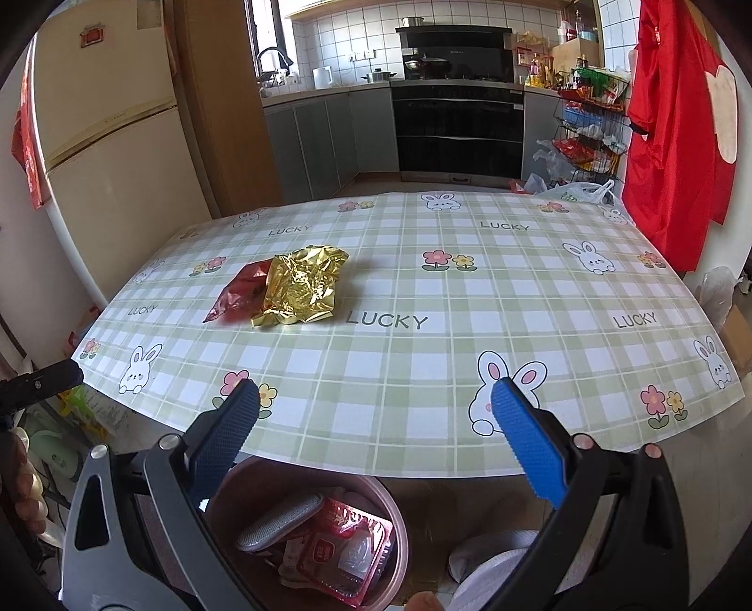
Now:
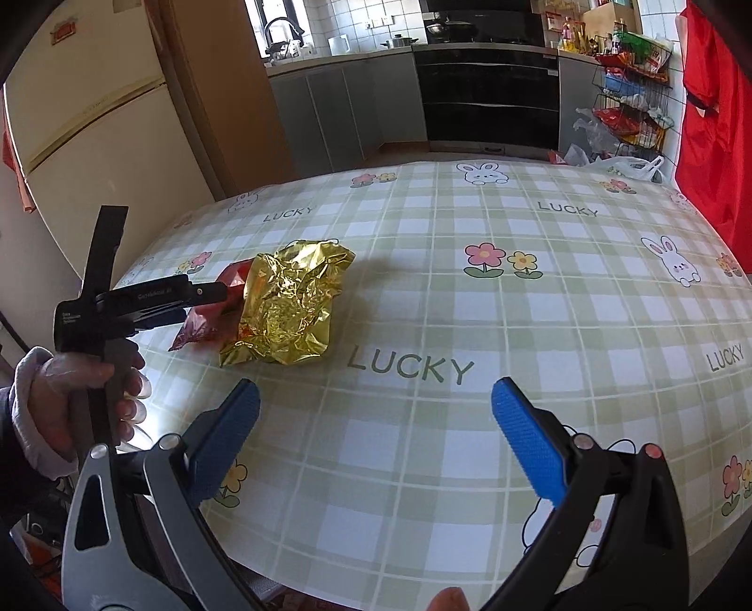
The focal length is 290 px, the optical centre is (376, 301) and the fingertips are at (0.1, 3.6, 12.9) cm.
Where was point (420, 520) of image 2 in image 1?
[400, 406]
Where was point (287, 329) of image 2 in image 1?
[303, 301]
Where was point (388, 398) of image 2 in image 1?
[374, 338]
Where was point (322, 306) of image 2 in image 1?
[328, 286]
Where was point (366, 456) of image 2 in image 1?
[361, 370]
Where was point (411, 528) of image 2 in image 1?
[395, 412]
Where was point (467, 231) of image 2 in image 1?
[425, 242]
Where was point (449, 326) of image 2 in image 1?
[411, 298]
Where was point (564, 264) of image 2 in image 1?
[494, 262]
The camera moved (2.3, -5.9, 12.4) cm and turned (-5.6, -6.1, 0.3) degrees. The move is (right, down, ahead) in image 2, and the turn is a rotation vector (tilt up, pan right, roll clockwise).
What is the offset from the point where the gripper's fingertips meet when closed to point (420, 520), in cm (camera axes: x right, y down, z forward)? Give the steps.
Match in image 1: (400, 406)
Lens distortion: too large to triangulate
Estimated depth ≈ 13.4 cm
Right of the camera ≈ 2.6 cm
Down from the camera ≈ 13.0 cm
Offset = (right, down, depth) - fingertips = (2.6, 13.0, 13.4) - (0.1, 3.6, 12.9) = (2.5, 9.4, 0.5) cm
Between the fingers? no
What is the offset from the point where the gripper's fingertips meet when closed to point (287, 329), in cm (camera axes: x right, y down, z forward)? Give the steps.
Match in image 1: (303, 301)
Lens distortion: small
Without the rotation = (303, 301) rotated by (5.6, 6.1, -0.3) degrees = (335, 273)
Disparity in y = 273 - 329 = -56 px
Pixels from centre = 273 - 301 = -28 px
Depth = (focal length * move down - pixels from centre * move ahead) / disparity = (290 * (-5.9) - (-28) * 12.4) / (-56) = (-1711 - (-347.2)) / (-56) = -1363.8 / (-56) = 24.4 cm
Right of the camera ≈ -7.7 cm
Down from the camera ≈ 2.5 cm
Offset = (right, down, depth) - fingertips = (-7.7, 2.5, 24.4) - (0.1, 3.6, 12.9) = (-7.8, -1.1, 11.5) cm
Between the fingers? no
